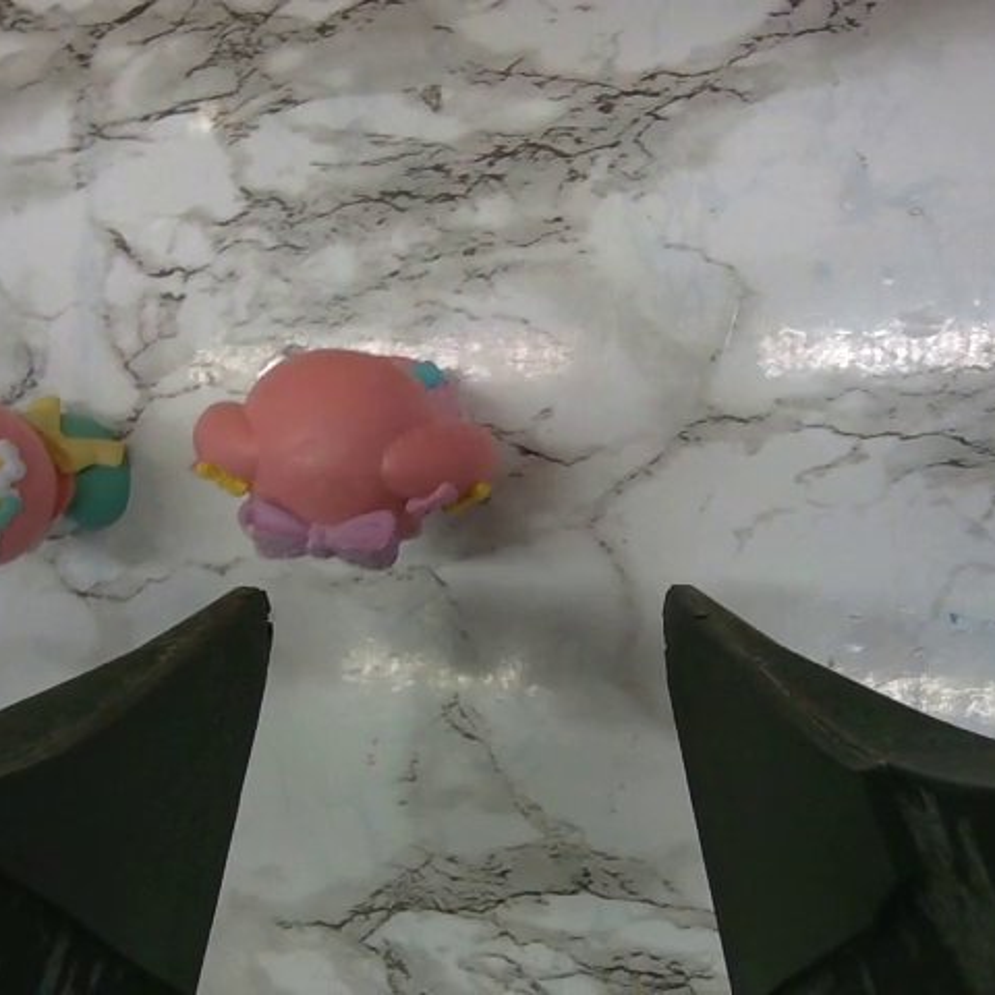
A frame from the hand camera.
Planning a pinch grasp on the small pink toy at x=347, y=444: how wide is it?
[1] 2.1 cm
[2] 5.1 cm
[3] 3.2 cm
2
